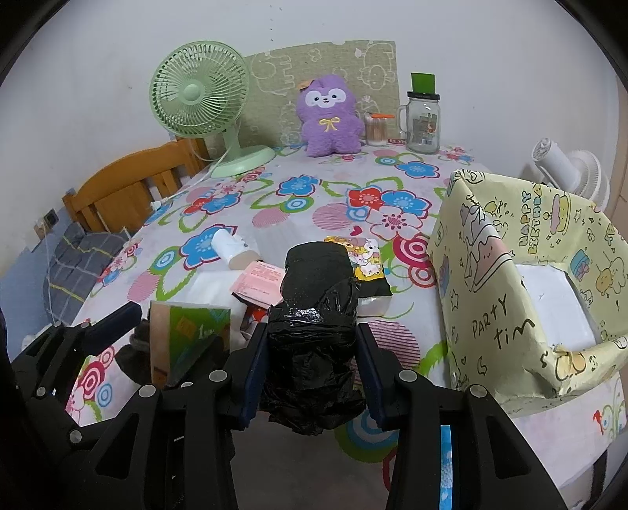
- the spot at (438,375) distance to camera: 0.14 m.
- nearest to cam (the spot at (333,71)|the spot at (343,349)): The spot at (343,349).
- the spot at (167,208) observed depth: 0.43 m.
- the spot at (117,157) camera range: 0.62 m.
